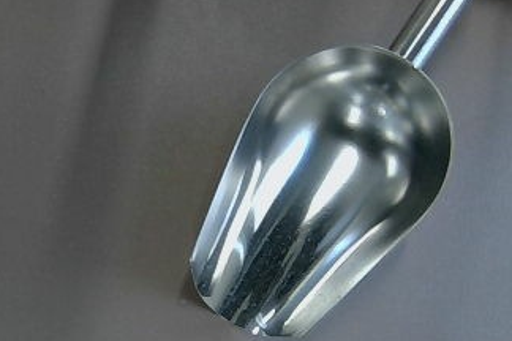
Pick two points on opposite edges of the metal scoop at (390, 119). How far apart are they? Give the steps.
True size ~ 8.5 cm
Edge pixels: (287, 68), (450, 149)
Size in pixels = sqrt((450 - 287)**2 + (149 - 68)**2) = 182 px
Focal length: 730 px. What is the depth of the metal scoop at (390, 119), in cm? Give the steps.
Distance from the camera = focal length * true size / size in pixels = 730 * 8.5 / 182 = 34.1 cm
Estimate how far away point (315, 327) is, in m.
0.378
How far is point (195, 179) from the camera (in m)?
0.382
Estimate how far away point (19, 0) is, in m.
0.385
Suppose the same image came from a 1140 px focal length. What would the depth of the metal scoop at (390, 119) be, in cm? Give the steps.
Distance from the camera = focal length * true size / size in pixels = 1140 * 8.5 / 182 = 53.2 cm
